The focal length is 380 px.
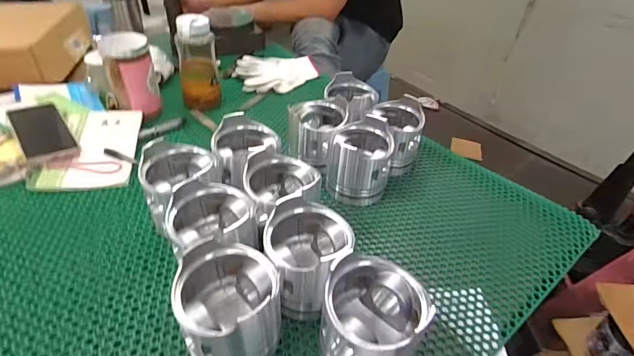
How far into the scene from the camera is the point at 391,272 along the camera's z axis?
1.315 ft

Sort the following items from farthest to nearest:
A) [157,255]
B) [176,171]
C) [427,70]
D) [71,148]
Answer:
[427,70] → [71,148] → [176,171] → [157,255]

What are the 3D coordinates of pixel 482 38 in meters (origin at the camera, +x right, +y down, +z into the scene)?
(0.859, -0.726, 1.938)

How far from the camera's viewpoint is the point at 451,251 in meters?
0.544

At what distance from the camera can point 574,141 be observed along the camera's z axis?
151.7 cm

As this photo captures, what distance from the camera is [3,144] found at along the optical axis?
2.068 feet

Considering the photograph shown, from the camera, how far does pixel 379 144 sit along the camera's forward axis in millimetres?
623

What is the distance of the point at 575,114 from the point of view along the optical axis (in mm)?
1502

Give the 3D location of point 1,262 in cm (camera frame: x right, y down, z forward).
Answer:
(-40.5, 10.9, 48.9)

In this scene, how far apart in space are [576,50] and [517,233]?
1359 mm

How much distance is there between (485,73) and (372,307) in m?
1.878

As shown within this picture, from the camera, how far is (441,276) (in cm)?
50.9

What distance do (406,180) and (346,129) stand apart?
0.488 feet

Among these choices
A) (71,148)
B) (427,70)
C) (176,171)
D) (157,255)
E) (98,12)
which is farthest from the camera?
(427,70)

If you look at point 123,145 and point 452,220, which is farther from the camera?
point 123,145

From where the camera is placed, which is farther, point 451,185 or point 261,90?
point 261,90

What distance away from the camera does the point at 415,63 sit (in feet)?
7.913

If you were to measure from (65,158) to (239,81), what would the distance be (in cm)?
40.9

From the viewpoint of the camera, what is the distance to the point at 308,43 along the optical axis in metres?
1.101

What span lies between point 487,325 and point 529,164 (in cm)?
150.8

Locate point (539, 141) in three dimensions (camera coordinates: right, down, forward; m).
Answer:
(1.027, -0.168, 1.716)

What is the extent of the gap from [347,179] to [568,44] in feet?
4.849

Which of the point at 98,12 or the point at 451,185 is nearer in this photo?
the point at 451,185
